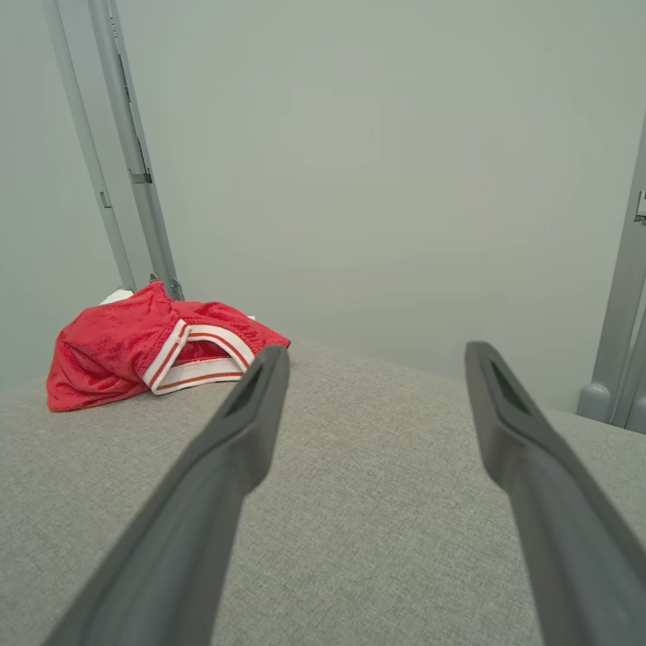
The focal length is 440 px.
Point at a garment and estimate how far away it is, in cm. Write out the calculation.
Position in the image: (156, 344)
Edges: (53, 358), (252, 320)
Size in pixels = √((252 - 53)² + (358 - 320)²) = 203 px
Actual size ≈ 18.2 cm
Distance from the camera = focal length · actual size / size in pixels = 440 · 18.2 / 203 = 39.4 cm
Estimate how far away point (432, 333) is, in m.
0.74
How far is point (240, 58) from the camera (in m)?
0.75
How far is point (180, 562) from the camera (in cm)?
6.0
